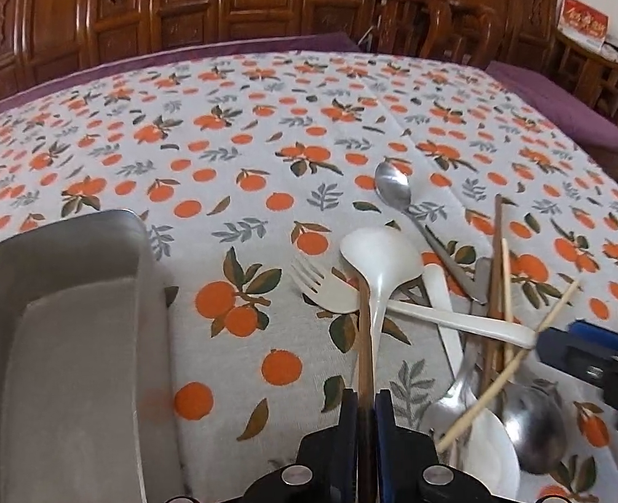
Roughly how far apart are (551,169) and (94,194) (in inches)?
18.82

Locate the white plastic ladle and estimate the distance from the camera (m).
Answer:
(380, 263), 0.219 m

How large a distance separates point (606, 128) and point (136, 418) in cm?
126.5

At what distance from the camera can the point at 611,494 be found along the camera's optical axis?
126mm

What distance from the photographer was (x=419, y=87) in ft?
1.663

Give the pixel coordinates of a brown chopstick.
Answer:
[364, 343]

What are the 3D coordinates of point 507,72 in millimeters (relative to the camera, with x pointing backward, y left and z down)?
(-1047, -628, -633)

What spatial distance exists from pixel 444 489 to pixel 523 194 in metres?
0.337

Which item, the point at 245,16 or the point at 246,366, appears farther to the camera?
the point at 245,16

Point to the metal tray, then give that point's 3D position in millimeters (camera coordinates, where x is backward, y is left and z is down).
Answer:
[60,355], at (-183, 150, 53)

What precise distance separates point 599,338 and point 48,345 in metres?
0.320

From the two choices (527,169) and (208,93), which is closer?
(527,169)

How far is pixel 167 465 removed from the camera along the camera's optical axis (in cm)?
12.8

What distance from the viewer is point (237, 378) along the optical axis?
18.3cm

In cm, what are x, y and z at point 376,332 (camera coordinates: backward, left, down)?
(-20.0, -3.7, 4.4)

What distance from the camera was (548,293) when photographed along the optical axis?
23.2 centimetres

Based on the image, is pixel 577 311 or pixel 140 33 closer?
pixel 577 311

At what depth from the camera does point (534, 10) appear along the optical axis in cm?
110.0

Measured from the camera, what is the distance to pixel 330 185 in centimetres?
30.4

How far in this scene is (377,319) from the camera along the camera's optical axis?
0.204 metres
